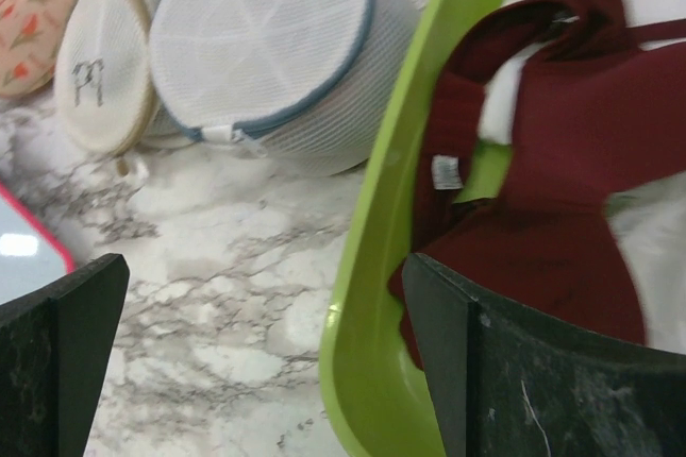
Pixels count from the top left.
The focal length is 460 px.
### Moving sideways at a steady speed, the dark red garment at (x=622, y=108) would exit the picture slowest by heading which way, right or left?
Left

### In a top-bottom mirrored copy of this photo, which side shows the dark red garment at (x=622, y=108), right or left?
Right

